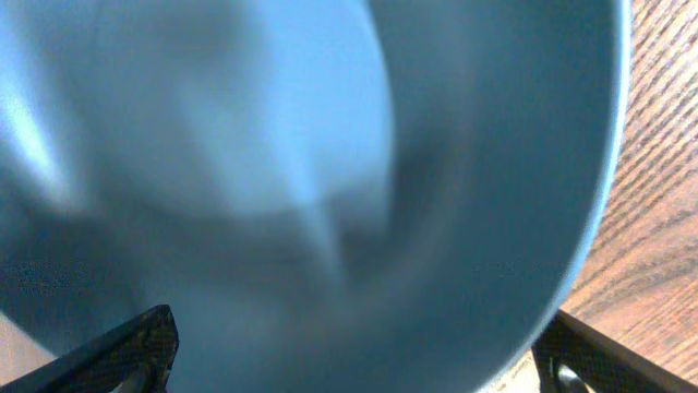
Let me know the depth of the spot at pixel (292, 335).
That's 13.8 cm.
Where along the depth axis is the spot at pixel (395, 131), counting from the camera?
The depth is 10.9 cm.
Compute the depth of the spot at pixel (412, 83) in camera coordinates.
Estimated at 10.1 cm.
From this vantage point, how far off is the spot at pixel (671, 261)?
The spot at pixel (671, 261) sits about 10.4 cm away.
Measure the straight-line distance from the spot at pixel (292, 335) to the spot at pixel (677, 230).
Estimated: 13.0 cm.
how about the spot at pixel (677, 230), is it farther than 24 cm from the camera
No
